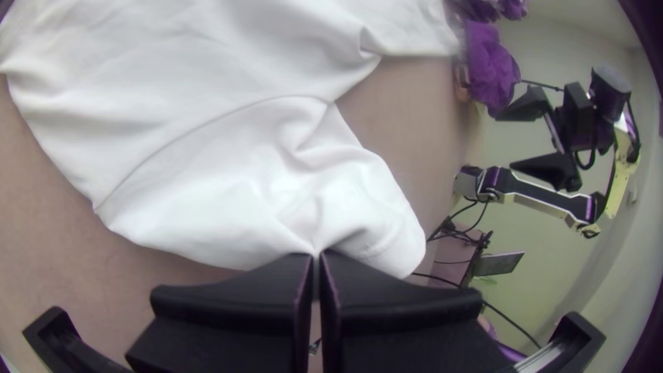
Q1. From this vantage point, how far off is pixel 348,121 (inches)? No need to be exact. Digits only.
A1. 9

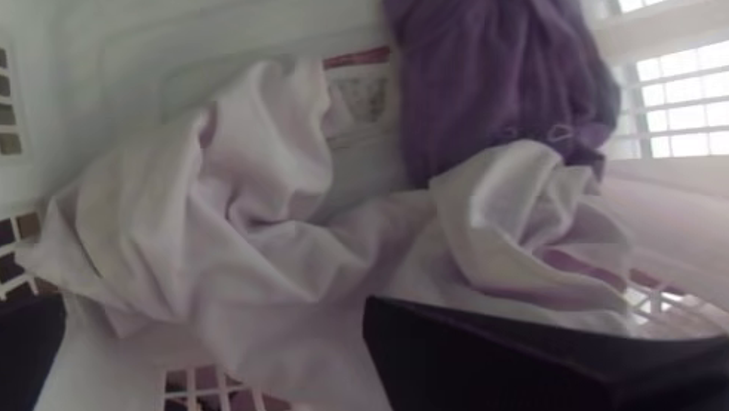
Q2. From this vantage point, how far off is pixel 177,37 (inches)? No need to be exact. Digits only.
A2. 14

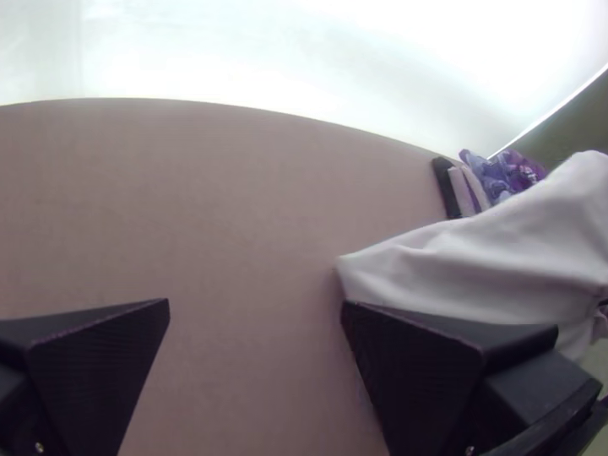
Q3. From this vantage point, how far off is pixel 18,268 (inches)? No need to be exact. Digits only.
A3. 6

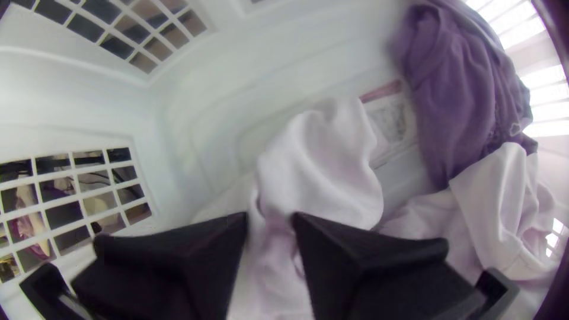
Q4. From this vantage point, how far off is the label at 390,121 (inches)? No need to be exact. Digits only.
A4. 7

